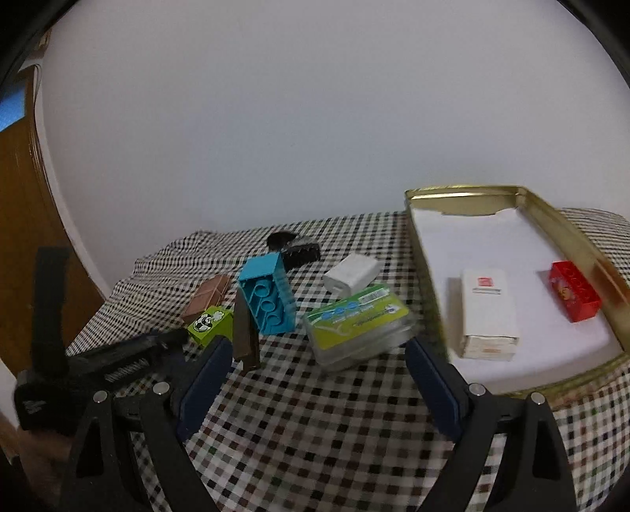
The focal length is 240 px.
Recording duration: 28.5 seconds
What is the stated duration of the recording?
28.5 seconds
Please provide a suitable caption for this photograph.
A gripper reaches towards small objects and a gold-rimmed tray on a checked cloth.
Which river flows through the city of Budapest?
The Danube
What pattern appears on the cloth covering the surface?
A black and white check
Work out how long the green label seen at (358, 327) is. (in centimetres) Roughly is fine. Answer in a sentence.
I make the green label seen at (358, 327) about 7 cm.
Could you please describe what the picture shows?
The picture shows dark gripper fingers in front of a cloth-covered surface holding several small blocks and boxes, with a gold-rimmed tray on the right containing a white box and a red block.
